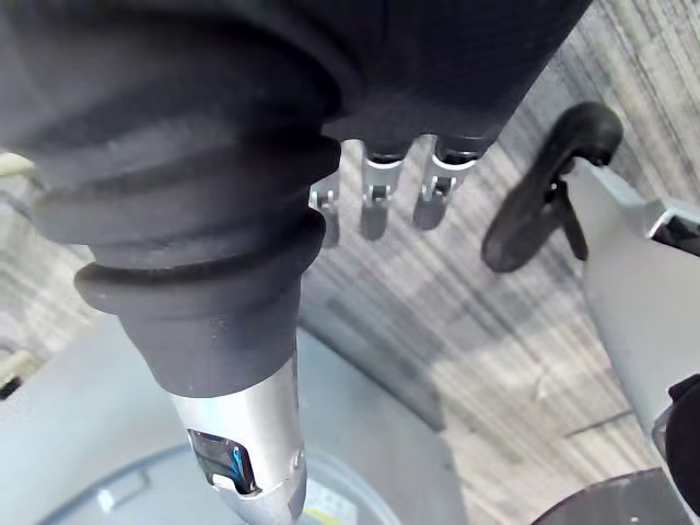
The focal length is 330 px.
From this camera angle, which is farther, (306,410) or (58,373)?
(306,410)

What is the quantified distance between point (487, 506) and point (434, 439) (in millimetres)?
375

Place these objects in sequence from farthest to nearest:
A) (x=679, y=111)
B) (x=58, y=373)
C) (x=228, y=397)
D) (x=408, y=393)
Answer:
(x=408, y=393) > (x=679, y=111) > (x=58, y=373) > (x=228, y=397)

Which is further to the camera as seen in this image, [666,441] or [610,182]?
[610,182]

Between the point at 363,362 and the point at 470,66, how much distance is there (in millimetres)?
570

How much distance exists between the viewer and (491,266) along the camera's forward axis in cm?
49.6

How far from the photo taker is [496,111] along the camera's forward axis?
88 millimetres

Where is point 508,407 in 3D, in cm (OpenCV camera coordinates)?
(32.5, 25.8, 65.3)

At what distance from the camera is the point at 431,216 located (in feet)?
0.56

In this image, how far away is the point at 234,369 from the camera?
6.6 centimetres

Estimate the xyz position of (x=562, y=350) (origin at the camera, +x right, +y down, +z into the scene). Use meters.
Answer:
(0.384, 0.129, 0.580)

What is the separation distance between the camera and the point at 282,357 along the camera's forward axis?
0.242ft

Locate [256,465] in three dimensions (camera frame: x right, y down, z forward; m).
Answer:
(-0.022, 0.048, 0.083)

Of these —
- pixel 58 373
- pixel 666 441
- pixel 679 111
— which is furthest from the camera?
pixel 679 111

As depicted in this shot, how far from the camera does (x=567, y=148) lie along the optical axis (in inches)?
15.68

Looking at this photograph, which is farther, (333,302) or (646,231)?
(333,302)

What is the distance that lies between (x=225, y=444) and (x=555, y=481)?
0.98m

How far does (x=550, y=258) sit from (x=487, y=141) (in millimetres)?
478

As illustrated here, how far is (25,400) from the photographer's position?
0.830ft

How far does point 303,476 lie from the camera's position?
0.10m

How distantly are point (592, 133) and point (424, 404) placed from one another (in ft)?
1.70

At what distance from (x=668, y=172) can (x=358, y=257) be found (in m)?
0.42

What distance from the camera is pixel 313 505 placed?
0.35m
